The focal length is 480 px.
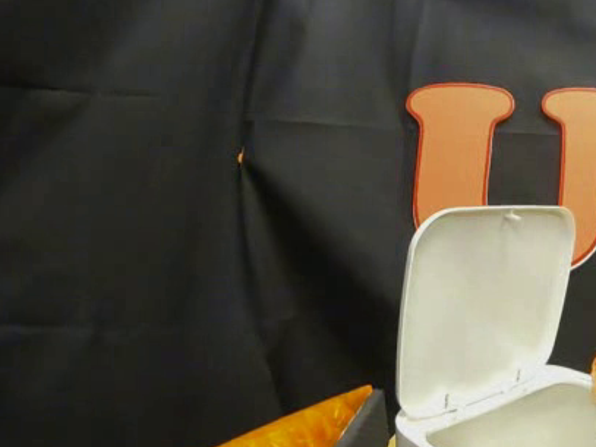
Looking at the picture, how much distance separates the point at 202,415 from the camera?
26.64 inches

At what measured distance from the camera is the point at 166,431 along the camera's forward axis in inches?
25.22

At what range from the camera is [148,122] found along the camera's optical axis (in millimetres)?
611

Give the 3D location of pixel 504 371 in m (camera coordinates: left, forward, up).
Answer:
(-0.166, 0.355, -0.148)

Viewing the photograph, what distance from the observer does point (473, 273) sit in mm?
312

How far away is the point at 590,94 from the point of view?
0.486 meters

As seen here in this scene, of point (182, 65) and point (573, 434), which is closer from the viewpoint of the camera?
point (573, 434)

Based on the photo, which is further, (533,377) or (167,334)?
(167,334)

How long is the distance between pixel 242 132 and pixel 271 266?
0.229 meters

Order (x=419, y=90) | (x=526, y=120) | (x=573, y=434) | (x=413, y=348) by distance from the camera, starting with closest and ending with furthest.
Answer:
(x=413, y=348) < (x=573, y=434) < (x=526, y=120) < (x=419, y=90)

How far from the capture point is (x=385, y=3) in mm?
645

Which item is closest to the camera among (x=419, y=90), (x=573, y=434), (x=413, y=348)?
(x=413, y=348)

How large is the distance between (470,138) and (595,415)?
41.2 cm

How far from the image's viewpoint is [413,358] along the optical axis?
30.1 cm

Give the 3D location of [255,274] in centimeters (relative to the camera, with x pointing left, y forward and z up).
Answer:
(6.9, 72.3, -8.7)

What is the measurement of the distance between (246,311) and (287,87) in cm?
38.5

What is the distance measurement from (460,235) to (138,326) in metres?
0.500

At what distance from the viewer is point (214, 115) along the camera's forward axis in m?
0.678

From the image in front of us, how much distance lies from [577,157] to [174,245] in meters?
0.559

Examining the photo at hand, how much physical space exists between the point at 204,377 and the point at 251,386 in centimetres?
8.2

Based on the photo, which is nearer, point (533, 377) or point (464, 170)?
point (533, 377)

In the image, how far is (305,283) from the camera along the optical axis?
0.704m

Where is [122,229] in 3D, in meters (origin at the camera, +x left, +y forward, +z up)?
(0.244, 0.605, -0.011)
